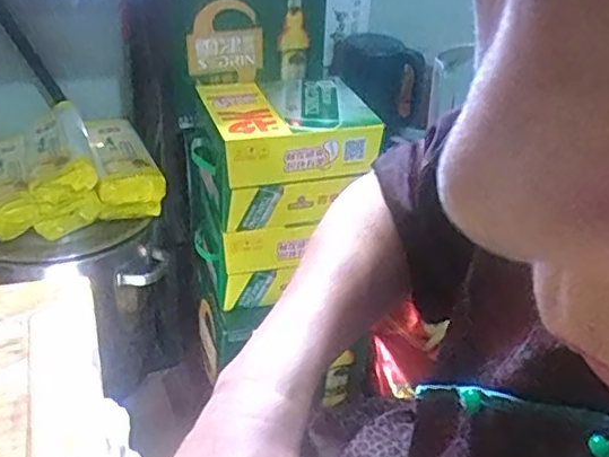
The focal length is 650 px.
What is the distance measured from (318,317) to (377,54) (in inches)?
49.60

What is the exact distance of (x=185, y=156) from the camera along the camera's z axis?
1.222m

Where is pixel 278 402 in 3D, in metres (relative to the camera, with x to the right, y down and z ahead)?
(-0.012, 0.082, 0.309)

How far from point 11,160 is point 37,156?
0.059m

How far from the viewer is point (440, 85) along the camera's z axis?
4.981 ft

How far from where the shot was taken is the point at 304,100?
116.0 cm

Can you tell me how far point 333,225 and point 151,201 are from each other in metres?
0.823

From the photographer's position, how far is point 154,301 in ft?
4.352

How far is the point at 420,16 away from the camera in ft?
5.702

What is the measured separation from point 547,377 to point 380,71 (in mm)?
1331

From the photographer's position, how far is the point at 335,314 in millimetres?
363

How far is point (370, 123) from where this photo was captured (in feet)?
3.632

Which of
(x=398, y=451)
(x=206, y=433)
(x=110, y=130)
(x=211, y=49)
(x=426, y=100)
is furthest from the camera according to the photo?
(x=426, y=100)

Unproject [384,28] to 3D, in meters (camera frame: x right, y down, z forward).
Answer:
(0.197, -0.490, 1.607)

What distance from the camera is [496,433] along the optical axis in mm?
265

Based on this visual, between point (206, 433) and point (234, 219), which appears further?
point (234, 219)

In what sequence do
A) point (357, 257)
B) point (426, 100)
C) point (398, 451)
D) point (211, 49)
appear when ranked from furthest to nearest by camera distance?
point (426, 100) → point (211, 49) → point (398, 451) → point (357, 257)

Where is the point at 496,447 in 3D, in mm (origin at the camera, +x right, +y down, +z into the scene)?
(77, 88, 264)

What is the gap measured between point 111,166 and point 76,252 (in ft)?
0.561

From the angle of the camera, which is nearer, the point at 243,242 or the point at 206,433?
the point at 206,433

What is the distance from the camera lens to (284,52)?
122.8cm

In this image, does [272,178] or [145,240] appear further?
[145,240]

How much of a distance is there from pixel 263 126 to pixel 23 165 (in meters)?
0.440
